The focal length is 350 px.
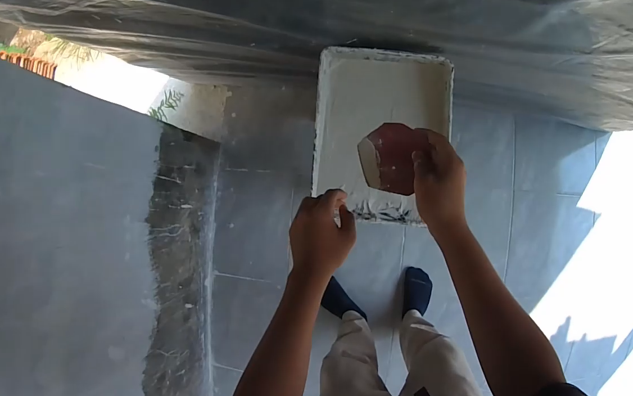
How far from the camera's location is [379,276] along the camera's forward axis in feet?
3.785

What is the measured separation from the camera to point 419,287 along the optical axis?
1.115 metres

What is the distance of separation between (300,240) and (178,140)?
677 millimetres

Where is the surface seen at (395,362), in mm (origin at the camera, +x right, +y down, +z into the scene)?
(286, 605, 1144)

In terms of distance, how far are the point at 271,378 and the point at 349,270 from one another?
861mm

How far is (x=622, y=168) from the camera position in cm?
128.6

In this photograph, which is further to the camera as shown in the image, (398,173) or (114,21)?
(114,21)

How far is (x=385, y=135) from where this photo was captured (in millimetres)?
437

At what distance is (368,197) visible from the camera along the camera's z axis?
70.6cm

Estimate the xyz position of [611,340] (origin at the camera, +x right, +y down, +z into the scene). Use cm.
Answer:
(128.1, 63.2, 98.8)

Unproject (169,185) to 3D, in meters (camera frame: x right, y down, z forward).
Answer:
(-0.426, -0.034, 0.939)

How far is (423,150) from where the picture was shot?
419 millimetres

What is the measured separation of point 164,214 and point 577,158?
56.38 inches

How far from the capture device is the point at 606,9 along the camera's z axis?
0.886 feet

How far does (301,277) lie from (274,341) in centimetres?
8.6

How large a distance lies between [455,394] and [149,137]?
2.973 feet

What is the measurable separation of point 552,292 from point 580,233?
248mm

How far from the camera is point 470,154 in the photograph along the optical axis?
113.1 centimetres

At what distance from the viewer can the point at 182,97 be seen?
1.276 metres
